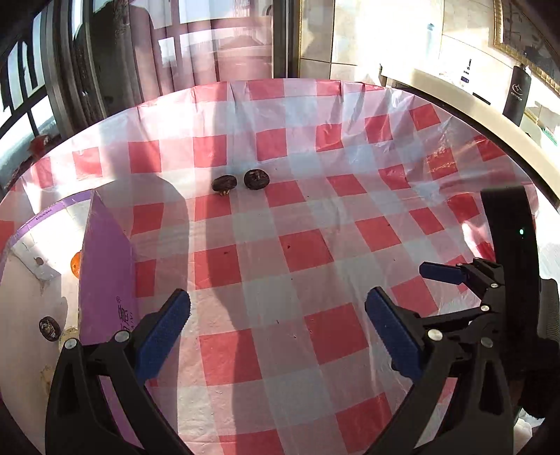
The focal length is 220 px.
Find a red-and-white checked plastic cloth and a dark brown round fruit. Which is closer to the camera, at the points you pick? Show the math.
Red-and-white checked plastic cloth: at (279, 364), depth ≈ 18.0 cm
Dark brown round fruit: at (255, 179), depth ≈ 32.9 cm
Compare the depths: 18.0 < 32.9
Closer to the camera: red-and-white checked plastic cloth
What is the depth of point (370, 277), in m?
0.242
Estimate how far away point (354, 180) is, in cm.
36.6
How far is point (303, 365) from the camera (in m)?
0.179
